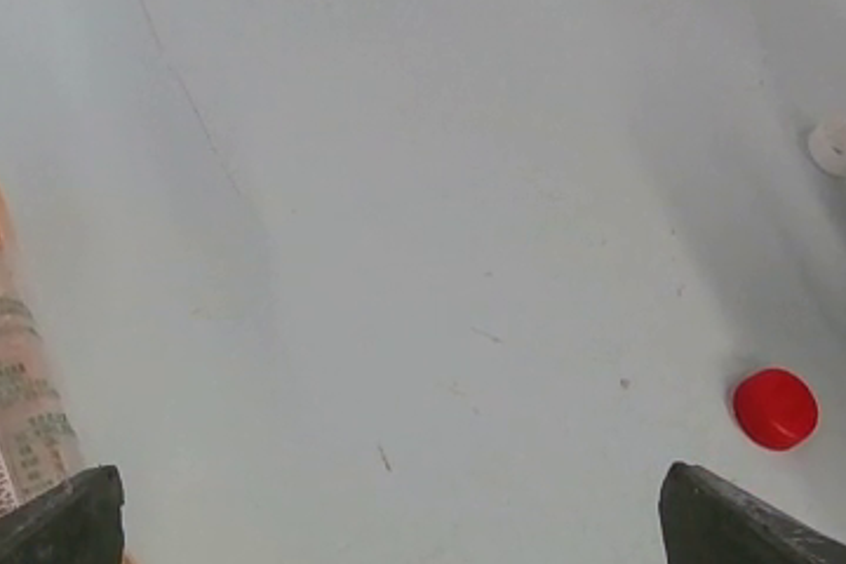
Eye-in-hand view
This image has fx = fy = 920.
Would the robot find the red cap seen at <774, 400> too wide for its fingers, which open to 2 cm?
yes
Does the red cap seen at <774, 400> need moving right or left to be centred horizontally in the frame?
left
